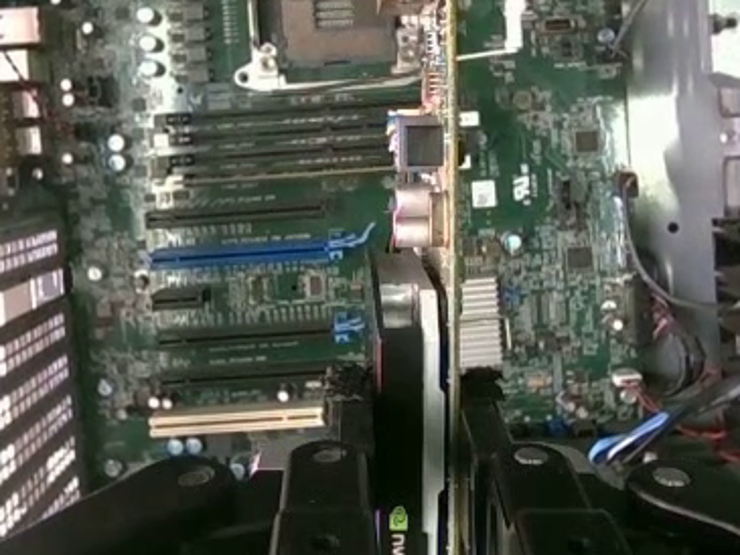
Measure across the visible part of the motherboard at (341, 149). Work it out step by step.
True size ≈ 29.5 cm
Opposite edges: (32, 168), (623, 132)
Size in pixels = √((623 - 32)² + (168 - 132)²) = 592 px
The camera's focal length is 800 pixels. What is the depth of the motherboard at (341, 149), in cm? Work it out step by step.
Depth = focal length × true size / size in pixels = 800 × 29.5 / 592 = 39.9 cm
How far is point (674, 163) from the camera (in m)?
0.416
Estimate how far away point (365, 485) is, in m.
0.101
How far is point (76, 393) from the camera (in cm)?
39.7
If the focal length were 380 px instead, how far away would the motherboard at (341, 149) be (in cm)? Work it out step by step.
Depth = focal length × true size / size in pixels = 380 × 29.5 / 592 = 18.9 cm
